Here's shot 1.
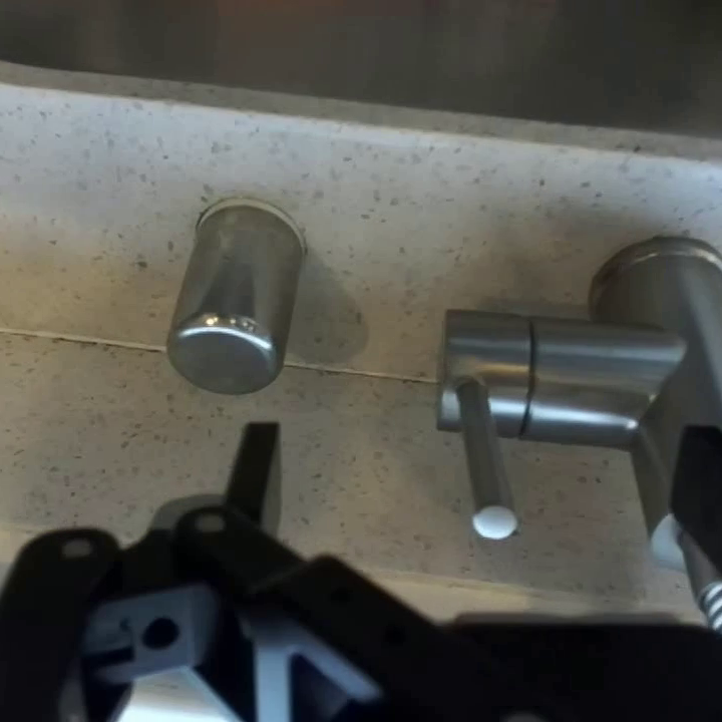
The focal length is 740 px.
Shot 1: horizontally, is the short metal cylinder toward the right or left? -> left
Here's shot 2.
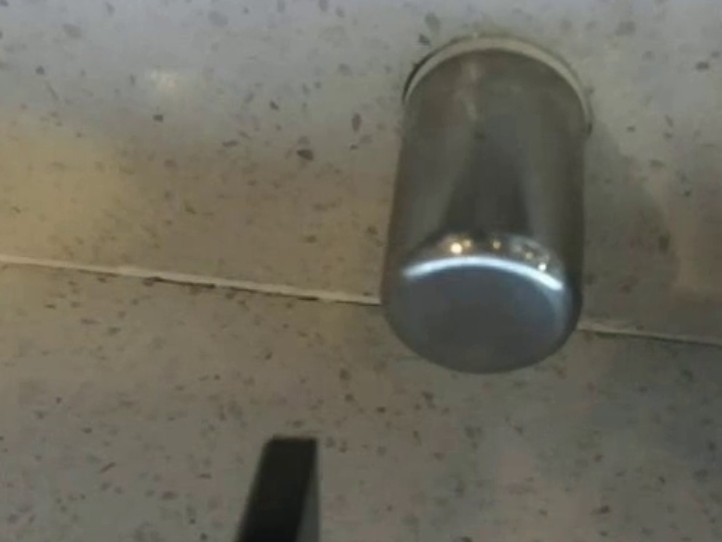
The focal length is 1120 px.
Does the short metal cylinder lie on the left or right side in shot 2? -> right
